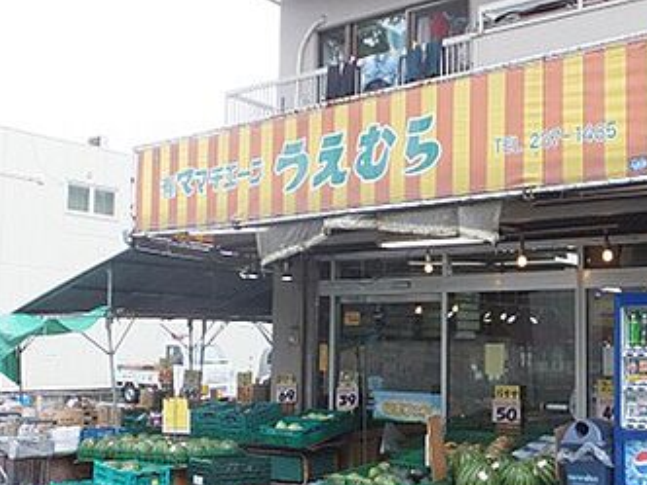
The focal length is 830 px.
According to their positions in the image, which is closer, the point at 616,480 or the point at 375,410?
the point at 616,480

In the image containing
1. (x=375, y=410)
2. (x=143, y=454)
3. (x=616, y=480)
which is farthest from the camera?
(x=375, y=410)

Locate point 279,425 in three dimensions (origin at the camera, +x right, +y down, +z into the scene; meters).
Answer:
(-0.60, 2.51, 11.26)

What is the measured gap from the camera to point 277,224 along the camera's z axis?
8.94 metres

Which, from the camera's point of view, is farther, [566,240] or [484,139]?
[566,240]

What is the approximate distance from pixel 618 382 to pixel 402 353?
5125mm

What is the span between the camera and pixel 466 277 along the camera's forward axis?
34.1 feet

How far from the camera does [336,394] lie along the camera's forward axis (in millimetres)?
11995

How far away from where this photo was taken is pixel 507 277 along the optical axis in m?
9.97

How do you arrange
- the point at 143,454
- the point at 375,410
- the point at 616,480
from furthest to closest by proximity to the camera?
the point at 375,410, the point at 143,454, the point at 616,480

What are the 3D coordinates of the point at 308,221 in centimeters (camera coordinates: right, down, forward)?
(-14, -22, 857)

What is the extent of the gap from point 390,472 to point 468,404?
287 cm

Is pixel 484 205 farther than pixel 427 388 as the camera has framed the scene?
No

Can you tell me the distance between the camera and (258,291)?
15268 millimetres

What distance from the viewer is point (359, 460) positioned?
1148 centimetres

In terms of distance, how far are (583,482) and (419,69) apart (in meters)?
5.45

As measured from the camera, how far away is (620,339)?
6.38 meters

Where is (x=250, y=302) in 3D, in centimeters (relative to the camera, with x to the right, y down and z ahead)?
(-138, 116, 1590)

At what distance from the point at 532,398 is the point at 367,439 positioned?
272 centimetres

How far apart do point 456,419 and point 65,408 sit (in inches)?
251

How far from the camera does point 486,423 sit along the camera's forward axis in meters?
10.2

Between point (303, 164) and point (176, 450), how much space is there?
3.50 m

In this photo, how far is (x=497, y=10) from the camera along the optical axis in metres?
8.70
